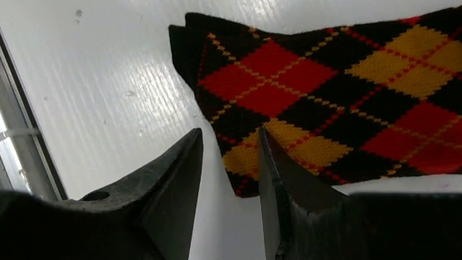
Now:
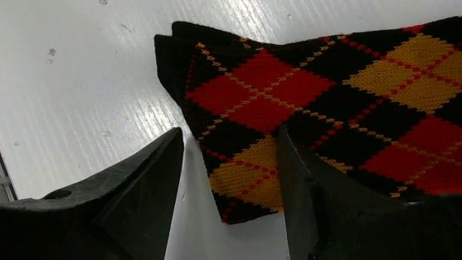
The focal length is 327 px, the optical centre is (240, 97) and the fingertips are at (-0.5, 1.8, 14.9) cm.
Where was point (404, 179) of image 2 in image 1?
[399, 158]
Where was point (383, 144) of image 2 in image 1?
[380, 128]
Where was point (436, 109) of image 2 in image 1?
[429, 95]
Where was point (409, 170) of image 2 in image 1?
[403, 150]
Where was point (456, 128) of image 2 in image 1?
[446, 112]
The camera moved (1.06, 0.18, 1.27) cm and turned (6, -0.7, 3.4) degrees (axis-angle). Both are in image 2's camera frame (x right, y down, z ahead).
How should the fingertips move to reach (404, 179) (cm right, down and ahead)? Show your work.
Same point in image 1: (399, 158)
Lens distortion: small
With the camera's turn undone = (399, 158) rotated by (-6, 0.7, -3.4) degrees = (412, 185)
Shift in x = 412 − 404 = 8 px, too small to triangulate
Estimated depth ≈ 14.2 cm
Right of the camera = (x − centre x) × depth / focal length = (404 − 240) × 14.2 / 327 = 7.1 cm
Down from the camera = (y − centre y) × depth / focal length = (179 − 97) × 14.2 / 327 = 3.6 cm
From the fingertips = (right, down, depth) − fingertips = (7.1, 3.6, 14.2) − (-0.5, 1.8, 14.9) = (7.6, 1.8, -0.7) cm
If I closed now, would that point be between the fingertips? no
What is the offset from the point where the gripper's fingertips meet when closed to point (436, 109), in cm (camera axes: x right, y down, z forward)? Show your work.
Same point in image 1: (429, 95)
Lens distortion: small
With the camera's turn undone = (429, 95) rotated by (-6, 0.7, -3.4) degrees = (436, 118)
Shift in y = 118 − 109 = 9 px, too small to triangulate
Estimated depth ≈ 14.6 cm
Right of the camera = (x − centre x) × depth / focal length = (436 − 240) × 14.6 / 327 = 8.8 cm
Down from the camera = (y − centre y) × depth / focal length = (109 − 97) × 14.6 / 327 = 0.5 cm
From the fingertips = (right, down, depth) − fingertips = (8.8, 0.5, 14.6) − (-0.5, 1.8, 14.9) = (9.3, -1.3, -0.3) cm
If I closed now, would that point be between the fingertips? no
